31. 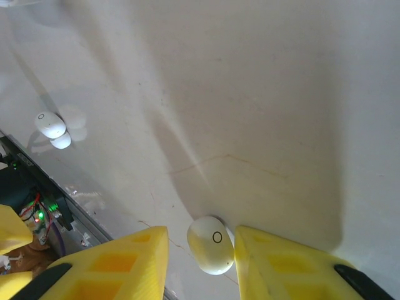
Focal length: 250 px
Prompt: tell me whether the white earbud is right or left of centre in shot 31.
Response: left

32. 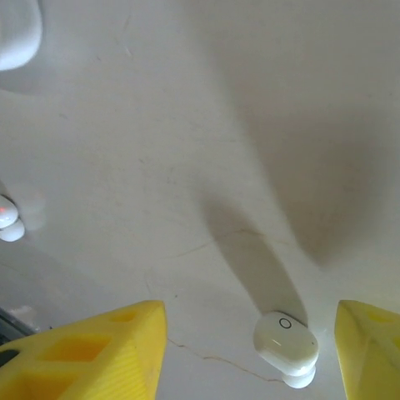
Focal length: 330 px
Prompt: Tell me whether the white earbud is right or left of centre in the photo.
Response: right

